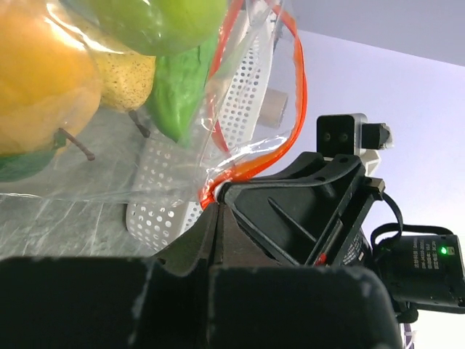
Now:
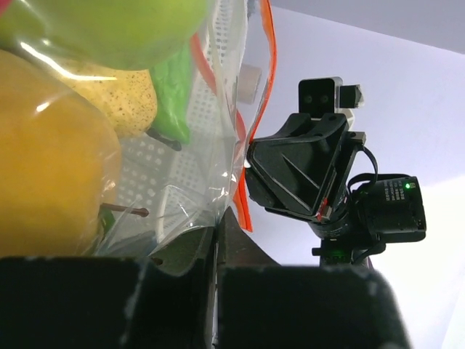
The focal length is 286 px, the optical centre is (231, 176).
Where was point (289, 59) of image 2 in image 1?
[317, 82]
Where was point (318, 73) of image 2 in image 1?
[347, 95]
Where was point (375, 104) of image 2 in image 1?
[408, 128]
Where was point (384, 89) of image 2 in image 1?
[418, 112]
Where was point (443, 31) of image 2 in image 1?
out of view
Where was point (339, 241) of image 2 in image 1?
hidden
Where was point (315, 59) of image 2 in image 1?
[344, 82]
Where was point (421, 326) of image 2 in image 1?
out of view
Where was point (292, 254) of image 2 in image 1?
hidden
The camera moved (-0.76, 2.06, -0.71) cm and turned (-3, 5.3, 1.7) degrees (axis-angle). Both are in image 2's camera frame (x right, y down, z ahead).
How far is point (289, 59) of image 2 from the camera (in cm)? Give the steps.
Match in image 1: (317, 82)
Lens distortion: small
Without the rotation = (317, 82) rotated by (3, -5.3, -1.7) degrees = (287, 65)
Parallax in y = 65 - 59 = 6 px, too small to triangulate
Depth by eye ~ 85.3 cm
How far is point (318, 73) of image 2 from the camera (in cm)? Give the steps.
Match in image 1: (347, 95)
Lens distortion: small
Without the rotation = (347, 95) rotated by (3, -5.3, -1.7) degrees = (316, 78)
Parallax in y = 78 - 73 = 5 px, too small to triangulate
Depth by eye ~ 84.4 cm
